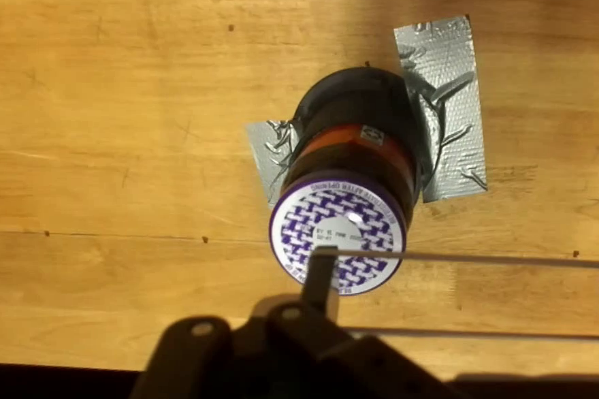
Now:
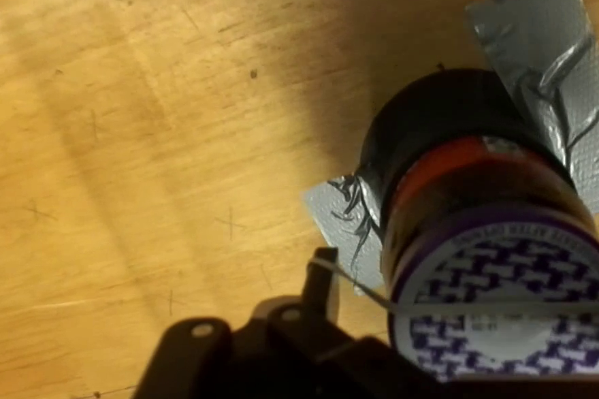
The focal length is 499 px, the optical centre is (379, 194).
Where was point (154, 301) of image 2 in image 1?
[111, 173]
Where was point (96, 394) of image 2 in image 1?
[46, 233]
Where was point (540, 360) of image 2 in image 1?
[353, 262]
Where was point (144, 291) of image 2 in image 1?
[106, 163]
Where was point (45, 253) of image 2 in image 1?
[33, 113]
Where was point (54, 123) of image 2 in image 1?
[66, 17]
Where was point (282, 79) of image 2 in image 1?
[251, 38]
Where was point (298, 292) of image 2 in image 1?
[226, 196]
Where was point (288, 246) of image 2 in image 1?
[226, 160]
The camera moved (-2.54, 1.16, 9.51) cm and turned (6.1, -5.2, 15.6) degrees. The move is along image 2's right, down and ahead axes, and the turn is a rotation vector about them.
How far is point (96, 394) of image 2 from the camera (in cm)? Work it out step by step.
Match in image 1: (46, 233)
Lens distortion: small
Without the rotation = (46, 233) rotated by (-6.1, 5.2, -15.6) degrees = (129, 363)
Parallax in x = 129 − 96 = 33 px
Pixels from centre = 129 − 379 = -250 px
Depth = (focal length × move right − pixels from centre × move ahead) / parallax = (499 × (-2.54) − (-250) × 9.51) / 33 = (-1267.46 − (-2377.5)) / 33 = 1110.04 / 33 = 33.6 cm
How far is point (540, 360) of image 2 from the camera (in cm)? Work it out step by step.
Match in image 1: (353, 262)
Lens distortion: small
Without the rotation = (353, 262) rotated by (-6.1, 5.2, -15.6) degrees = (425, 315)
Parallax in x = 425 − 540 = -115 px
Pixels from centre = 425 − 379 = 46 px
Depth = (focal length × move right − pixels from centre × move ahead) / parallax = (499 × (-2.54) − 46 × 9.51) / (-115) = (-1267.46 − 437.46) / (-115) = -1704.92 / (-115) = 14.8 cm
